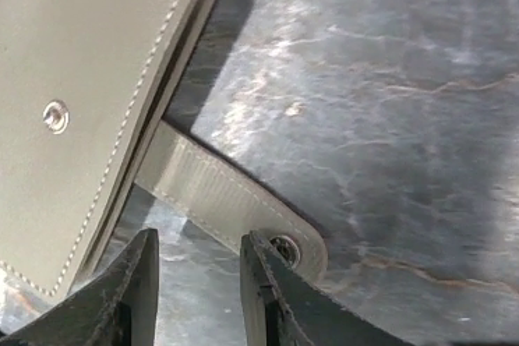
Tell me the sideways offset of the card holder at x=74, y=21 relative to the end effector. In centimetres, please. Say it as you would aloud. Answer: left by three centimetres
How far forward until the jaws are level with the card holder? In centimetres, please. Say it as you would aloud. Answer: four centimetres
